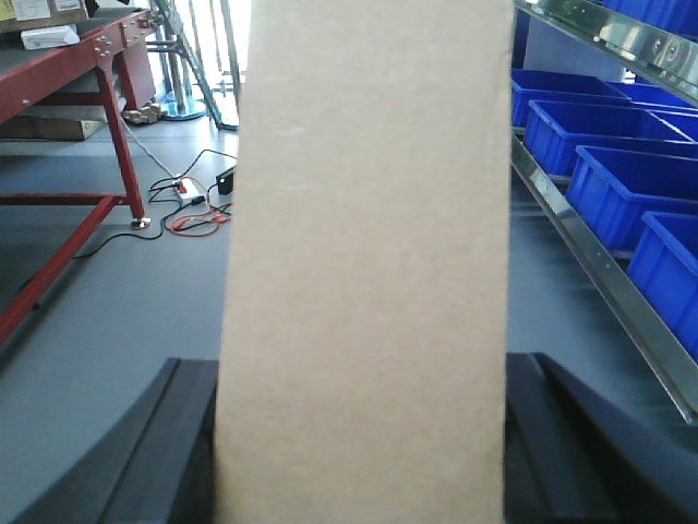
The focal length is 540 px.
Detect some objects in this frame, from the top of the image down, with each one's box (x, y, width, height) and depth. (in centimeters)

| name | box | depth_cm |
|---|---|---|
| metal shelf rack | [514, 0, 184, 106] | 114.5 |
| red metal workbench | [0, 9, 154, 335] | 201.0 |
| white box | [21, 24, 59, 26] | 171.2 |
| blue plastic bin | [512, 69, 119, 58] | 242.1 |
| blue plastic bin | [525, 100, 173, 76] | 186.4 |
| blue plastic bin | [652, 111, 46, 30] | 208.4 |
| metal shelf rack | [512, 132, 186, 293] | 114.2 |
| blue plastic bin | [566, 147, 132, 104] | 147.6 |
| white power strip | [176, 178, 27, 26] | 250.5 |
| blue plastic bin | [628, 213, 70, 148] | 123.9 |

